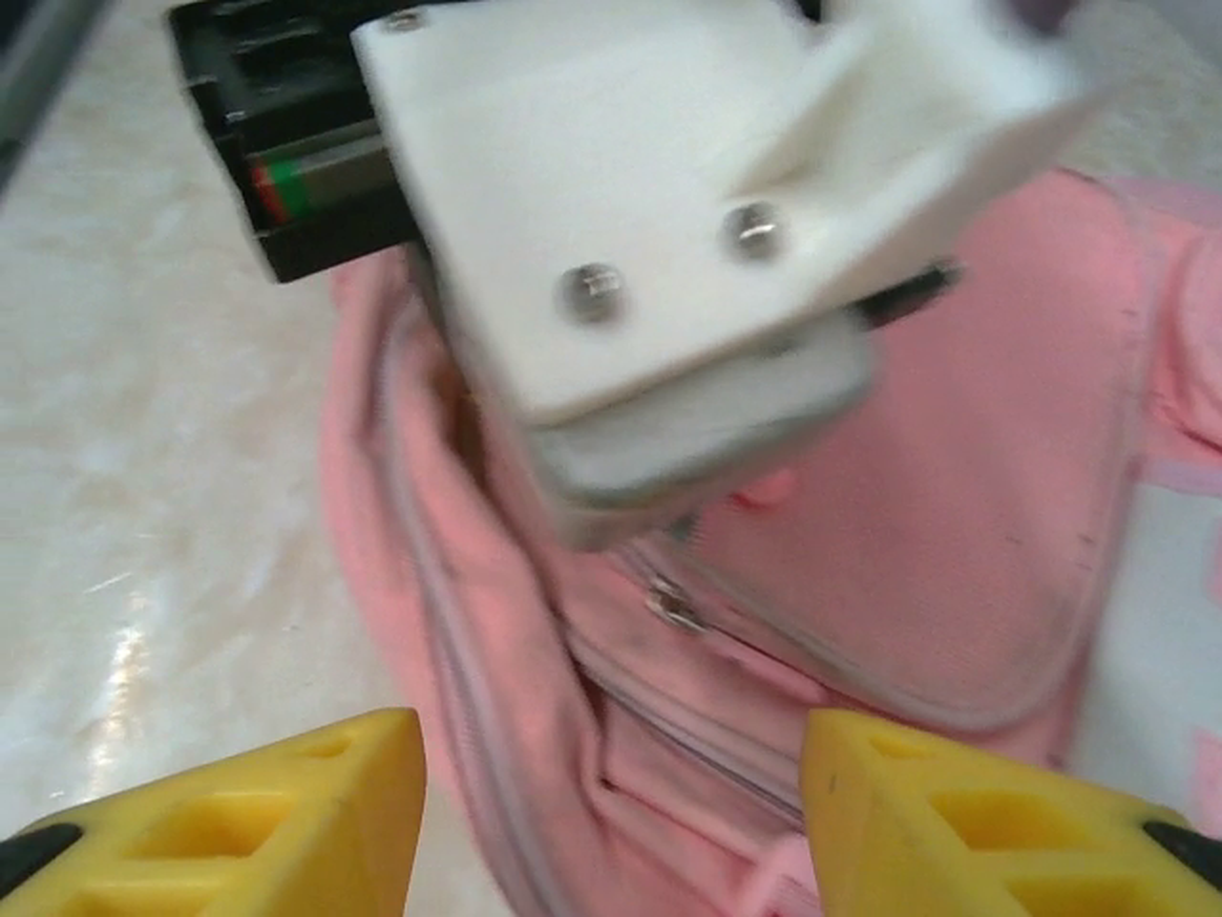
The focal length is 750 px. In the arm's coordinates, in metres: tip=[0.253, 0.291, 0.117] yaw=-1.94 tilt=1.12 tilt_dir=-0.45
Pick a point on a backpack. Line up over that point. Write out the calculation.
Backpack: at (613, 702)
Spot straight below the gripper: (547, 873)
Offset right in the image ≈ 0.012 m
Offset up in the image ≈ 0.035 m
Image right, in the arm's axes = (cos(yaw), sin(yaw)) = (cos(-1.94), sin(-1.94)) = (-0.361, -0.933)
Image up, in the arm's axes = (-sin(yaw), cos(yaw)) = (0.933, -0.361)
Move = offset right · image right + offset up · image up = 0.012 · (-0.361, -0.933) + 0.035 · (0.933, -0.361) = (0.028, -0.024) m
Goal = tip + move = (0.253, 0.291) + (0.028, -0.024) = (0.281, 0.267) m
Length of the move = √(0.028² + (-0.024)²) = 0.037 m
Already lined up (within 0.02 m)? 0.037 ≥ 0.02, so no
